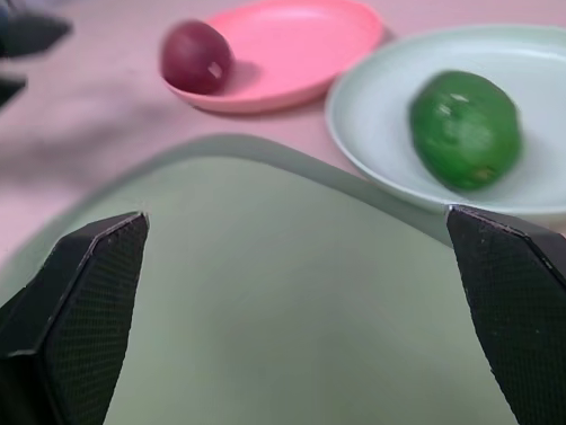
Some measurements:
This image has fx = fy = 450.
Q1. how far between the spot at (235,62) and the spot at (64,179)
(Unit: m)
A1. 0.186 meters

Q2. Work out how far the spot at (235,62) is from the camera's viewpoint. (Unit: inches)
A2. 16.1 inches

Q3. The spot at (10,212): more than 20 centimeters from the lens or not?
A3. yes

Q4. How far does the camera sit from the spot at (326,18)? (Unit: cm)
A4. 43.4 centimeters

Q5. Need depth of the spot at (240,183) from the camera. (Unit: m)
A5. 0.279 meters

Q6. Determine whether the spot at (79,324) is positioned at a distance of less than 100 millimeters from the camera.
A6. yes

